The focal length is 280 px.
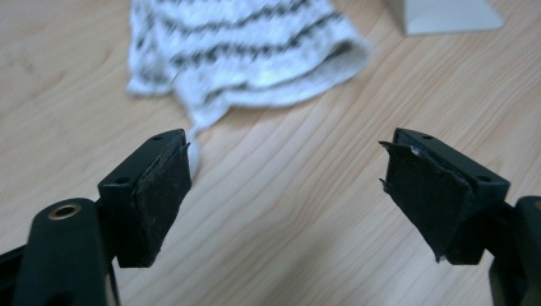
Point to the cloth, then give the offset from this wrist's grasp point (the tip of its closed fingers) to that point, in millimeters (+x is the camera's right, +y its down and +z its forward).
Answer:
(246, 49), offset (-26, -74, 79)

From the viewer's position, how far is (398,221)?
0.135 meters

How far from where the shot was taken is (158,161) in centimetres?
8.2

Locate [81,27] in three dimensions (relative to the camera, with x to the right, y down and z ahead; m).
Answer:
(-0.139, -0.092, 0.201)

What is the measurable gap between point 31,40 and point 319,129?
210 millimetres

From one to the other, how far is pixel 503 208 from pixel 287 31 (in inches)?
6.56

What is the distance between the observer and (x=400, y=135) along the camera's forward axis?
0.321 feet

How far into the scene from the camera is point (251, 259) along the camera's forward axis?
124mm

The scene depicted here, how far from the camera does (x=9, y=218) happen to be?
13.0 centimetres

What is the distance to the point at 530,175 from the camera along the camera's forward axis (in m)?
0.149

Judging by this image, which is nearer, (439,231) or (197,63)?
(439,231)

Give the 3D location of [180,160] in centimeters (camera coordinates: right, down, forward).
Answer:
(-3.1, 0.2, 9.6)

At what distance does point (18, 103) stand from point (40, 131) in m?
0.029

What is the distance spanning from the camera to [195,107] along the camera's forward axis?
0.166 metres

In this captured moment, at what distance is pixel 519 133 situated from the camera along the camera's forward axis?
0.535ft

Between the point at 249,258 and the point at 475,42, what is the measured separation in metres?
0.222

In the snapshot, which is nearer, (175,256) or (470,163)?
(470,163)
